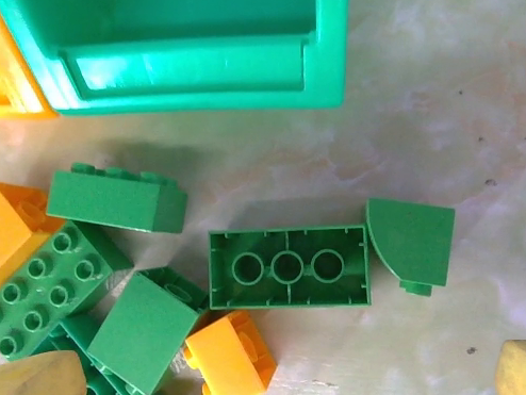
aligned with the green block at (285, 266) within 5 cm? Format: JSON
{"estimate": true}
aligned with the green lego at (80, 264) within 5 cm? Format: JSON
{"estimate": false}
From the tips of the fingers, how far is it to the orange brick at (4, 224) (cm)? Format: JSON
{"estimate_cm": 14.6}
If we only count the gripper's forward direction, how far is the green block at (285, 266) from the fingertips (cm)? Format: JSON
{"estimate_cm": 7.5}
